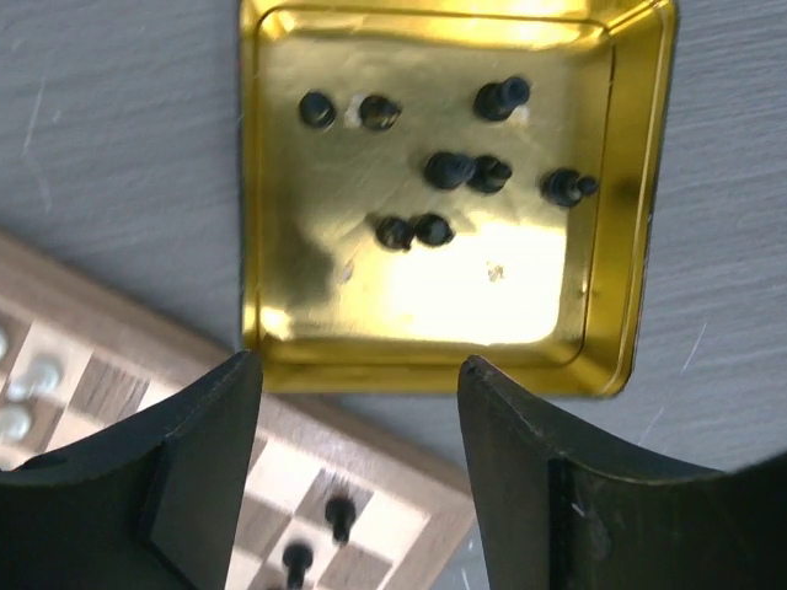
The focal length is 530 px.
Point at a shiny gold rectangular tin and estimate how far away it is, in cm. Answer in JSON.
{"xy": [367, 318], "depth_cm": 27.3}
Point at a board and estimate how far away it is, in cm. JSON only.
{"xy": [128, 357], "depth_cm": 24.6}
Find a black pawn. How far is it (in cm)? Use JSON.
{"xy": [341, 513], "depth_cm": 26.1}
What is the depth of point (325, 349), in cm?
27.3
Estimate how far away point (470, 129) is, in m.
0.26
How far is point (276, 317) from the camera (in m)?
0.27
